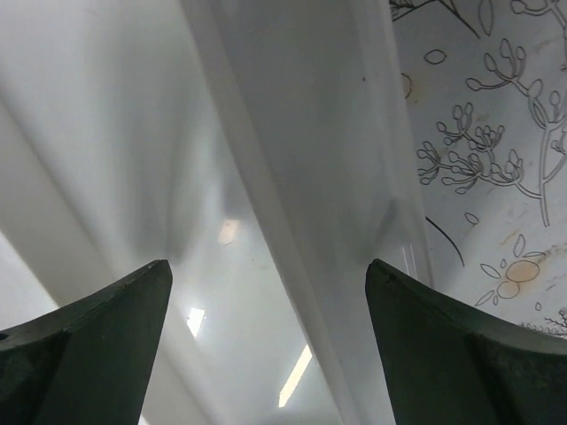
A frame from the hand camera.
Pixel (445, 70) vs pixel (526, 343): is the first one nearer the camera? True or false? False.
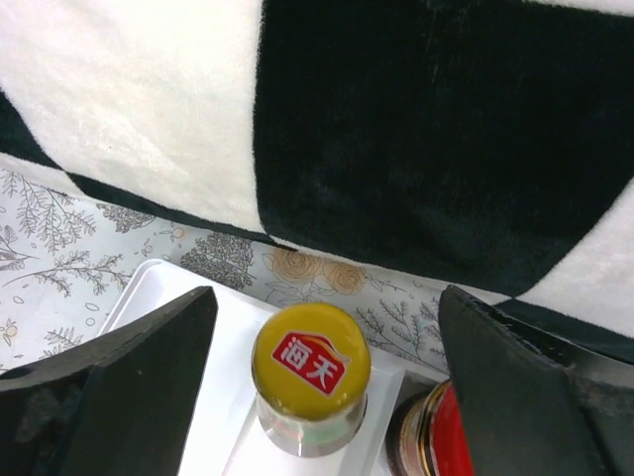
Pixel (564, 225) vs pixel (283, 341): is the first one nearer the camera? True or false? False.
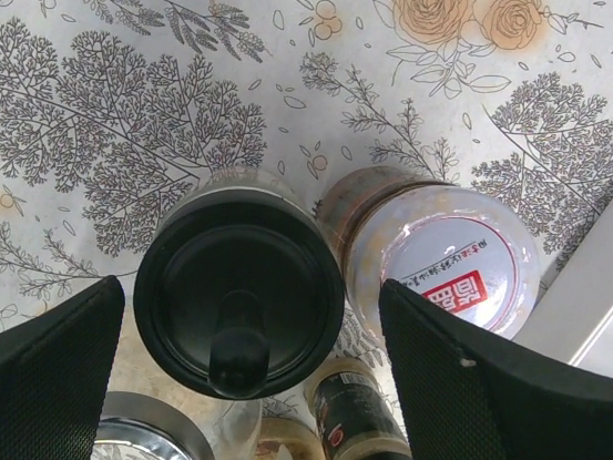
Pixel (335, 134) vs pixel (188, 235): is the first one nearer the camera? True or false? False.
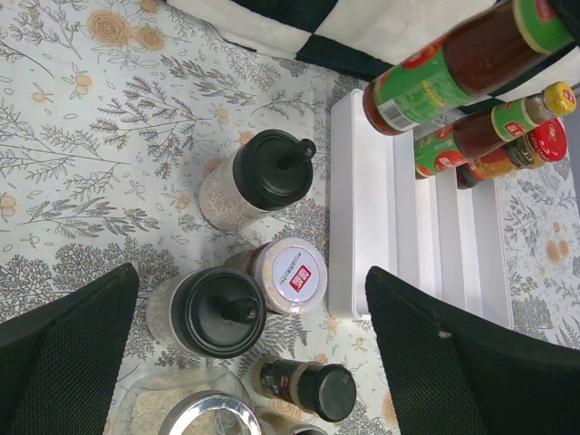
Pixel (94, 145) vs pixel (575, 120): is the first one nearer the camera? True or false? True.
